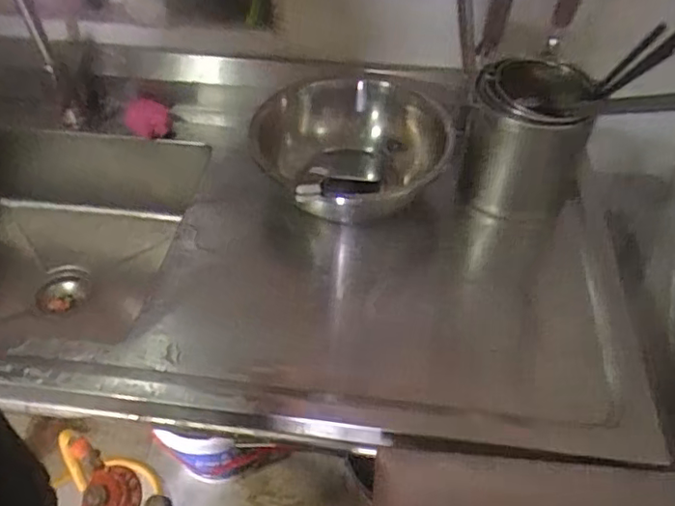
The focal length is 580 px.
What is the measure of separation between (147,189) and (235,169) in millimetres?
272

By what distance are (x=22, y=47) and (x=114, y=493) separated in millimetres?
845

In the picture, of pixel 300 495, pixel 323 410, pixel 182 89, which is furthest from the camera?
pixel 300 495

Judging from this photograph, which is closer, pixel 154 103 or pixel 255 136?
pixel 255 136

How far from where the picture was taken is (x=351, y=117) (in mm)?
1105

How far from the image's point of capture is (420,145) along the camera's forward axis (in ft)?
3.48

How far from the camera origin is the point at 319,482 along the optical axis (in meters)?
1.35

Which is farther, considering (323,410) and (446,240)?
(446,240)

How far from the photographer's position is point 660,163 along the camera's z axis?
125.6cm

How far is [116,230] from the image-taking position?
118.7 cm

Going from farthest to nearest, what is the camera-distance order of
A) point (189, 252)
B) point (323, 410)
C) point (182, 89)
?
point (182, 89)
point (189, 252)
point (323, 410)

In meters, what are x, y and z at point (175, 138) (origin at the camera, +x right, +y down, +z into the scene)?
(-0.309, -0.218, 1.116)

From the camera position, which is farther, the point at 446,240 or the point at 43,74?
the point at 43,74

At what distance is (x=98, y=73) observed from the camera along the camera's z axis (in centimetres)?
114.0

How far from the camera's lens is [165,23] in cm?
114.2

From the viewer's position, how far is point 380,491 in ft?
4.14

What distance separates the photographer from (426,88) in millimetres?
1039

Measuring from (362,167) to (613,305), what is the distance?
70.6 centimetres

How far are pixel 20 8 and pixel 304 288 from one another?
2.406ft

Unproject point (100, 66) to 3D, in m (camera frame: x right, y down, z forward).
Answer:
(-0.458, -0.362, 1.138)

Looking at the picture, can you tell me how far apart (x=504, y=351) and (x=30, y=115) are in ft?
3.33

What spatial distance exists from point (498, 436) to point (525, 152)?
0.61 m

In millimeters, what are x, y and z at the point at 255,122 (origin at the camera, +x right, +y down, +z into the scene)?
(-130, -207, 927)
